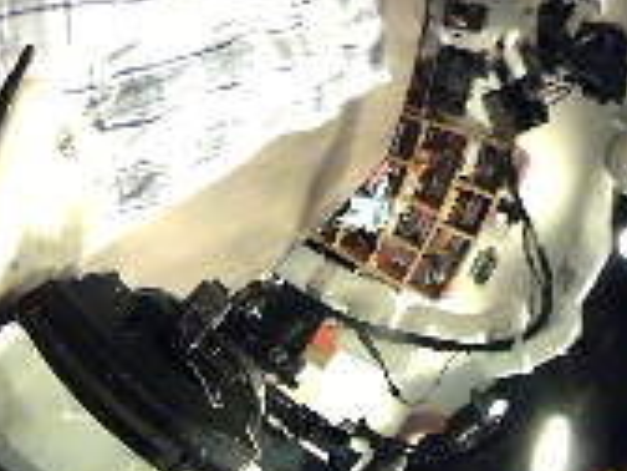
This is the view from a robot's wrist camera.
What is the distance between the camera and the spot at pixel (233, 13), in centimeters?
12.2 cm.
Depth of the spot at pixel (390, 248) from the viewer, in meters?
3.061 m.
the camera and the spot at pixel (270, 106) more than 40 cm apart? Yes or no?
No.
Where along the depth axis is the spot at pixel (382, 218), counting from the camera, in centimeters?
204.0 cm.
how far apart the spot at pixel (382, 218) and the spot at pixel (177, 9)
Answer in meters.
2.017 m.
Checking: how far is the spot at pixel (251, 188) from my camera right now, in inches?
12.8 in.
